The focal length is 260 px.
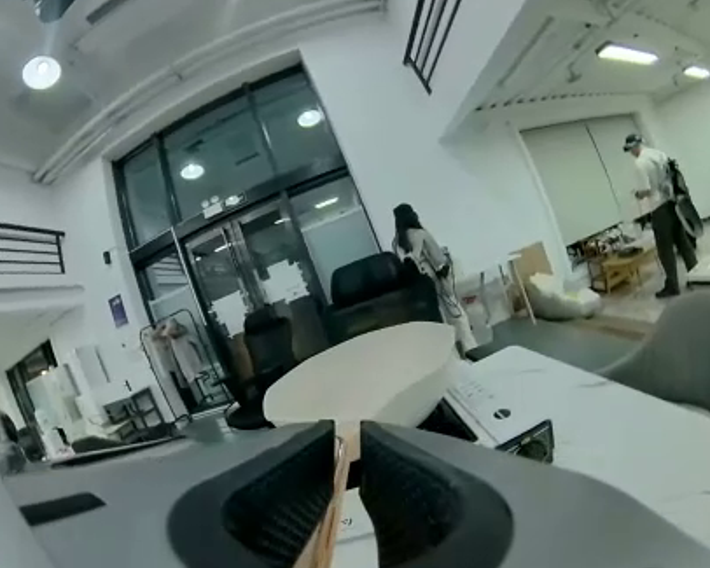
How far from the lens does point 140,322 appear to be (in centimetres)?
303.6

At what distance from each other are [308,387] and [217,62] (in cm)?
444.9

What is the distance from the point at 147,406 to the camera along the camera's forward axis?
2921 millimetres

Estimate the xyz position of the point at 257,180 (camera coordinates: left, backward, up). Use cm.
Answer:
(129.5, -329.9, 139.5)

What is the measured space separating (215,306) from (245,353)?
0.758 meters

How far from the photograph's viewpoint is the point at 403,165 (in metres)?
2.948

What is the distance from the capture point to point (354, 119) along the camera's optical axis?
2.959 m

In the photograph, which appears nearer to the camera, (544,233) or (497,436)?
(497,436)

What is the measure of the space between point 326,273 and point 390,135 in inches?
74.11

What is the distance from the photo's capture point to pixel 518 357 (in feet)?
1.830

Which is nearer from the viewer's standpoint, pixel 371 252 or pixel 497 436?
pixel 497 436

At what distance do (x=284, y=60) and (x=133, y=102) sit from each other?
2258 mm

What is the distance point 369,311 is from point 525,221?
289.1 cm

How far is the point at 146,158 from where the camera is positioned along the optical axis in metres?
3.328

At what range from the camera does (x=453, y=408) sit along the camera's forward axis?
0.354 metres

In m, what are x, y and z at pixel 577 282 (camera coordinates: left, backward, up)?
(-2.917, -2.885, 0.042)

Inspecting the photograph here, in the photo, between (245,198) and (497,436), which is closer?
(497,436)

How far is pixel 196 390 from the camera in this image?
3521 mm

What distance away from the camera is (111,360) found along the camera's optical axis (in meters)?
2.940

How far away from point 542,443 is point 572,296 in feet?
9.668

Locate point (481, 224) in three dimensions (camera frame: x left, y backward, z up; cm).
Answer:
(-149.7, -292.8, 70.7)
